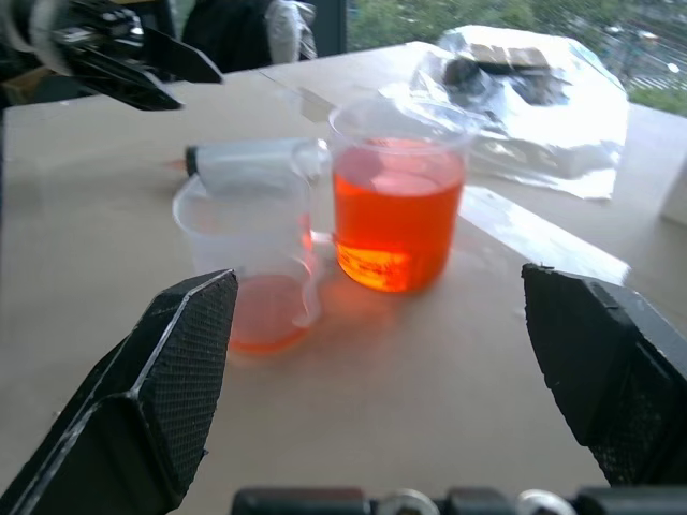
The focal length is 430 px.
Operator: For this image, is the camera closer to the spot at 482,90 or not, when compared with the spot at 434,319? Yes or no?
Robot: No
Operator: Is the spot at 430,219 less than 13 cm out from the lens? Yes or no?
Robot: No
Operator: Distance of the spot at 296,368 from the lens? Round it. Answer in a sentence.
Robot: From the look of it, the spot at 296,368 is 23 cm from the camera.
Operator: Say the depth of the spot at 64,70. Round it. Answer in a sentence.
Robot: The distance between the lens and the spot at 64,70 is 31 cm.
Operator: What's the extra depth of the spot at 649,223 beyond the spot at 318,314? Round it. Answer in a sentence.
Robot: The depth gap between the spot at 318,314 and the farther spot at 649,223 is 7 cm.
